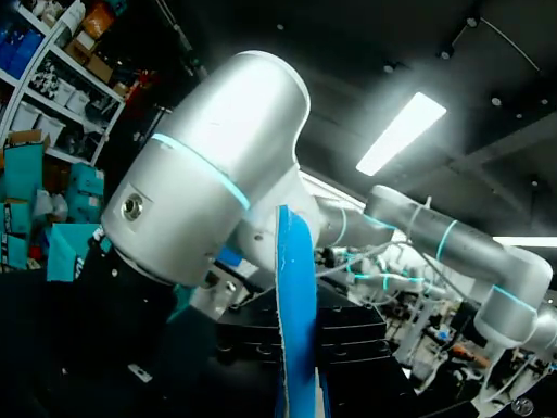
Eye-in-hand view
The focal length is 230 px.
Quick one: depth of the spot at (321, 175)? About 4.877 m.
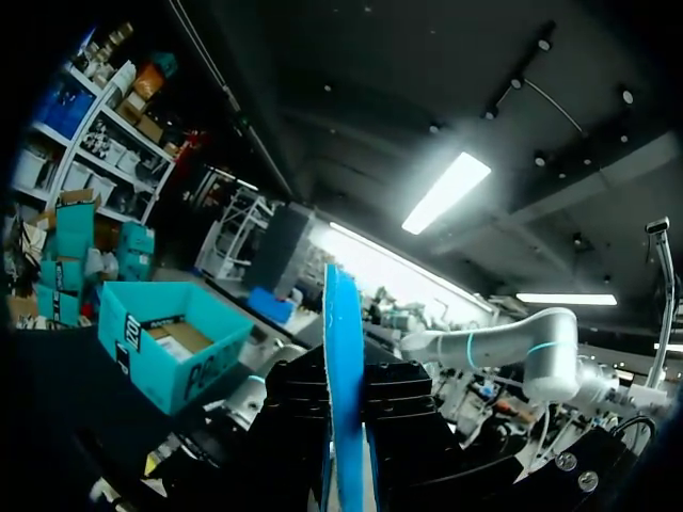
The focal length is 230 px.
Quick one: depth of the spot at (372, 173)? About 3.467 m.
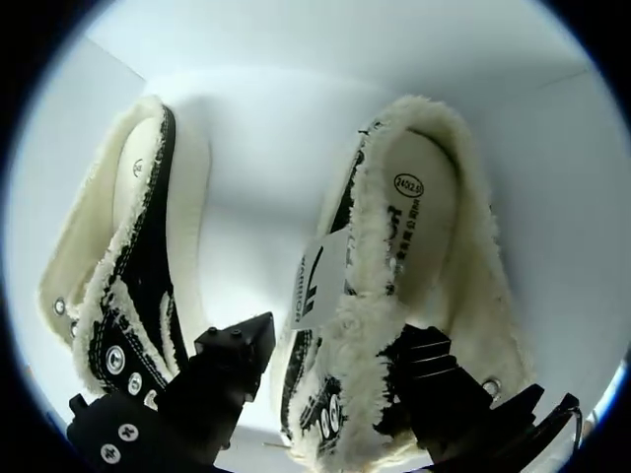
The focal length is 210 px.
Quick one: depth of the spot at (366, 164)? About 0.071 m.
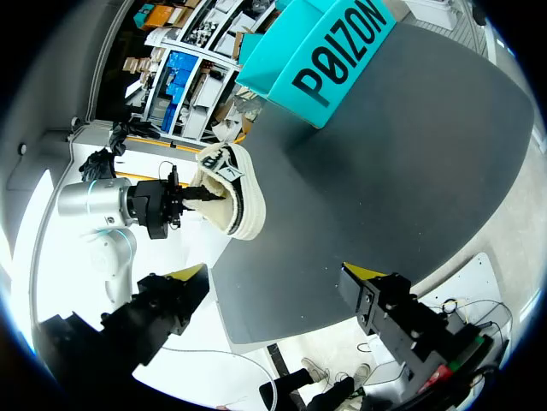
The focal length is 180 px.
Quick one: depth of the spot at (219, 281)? About 0.715 m.
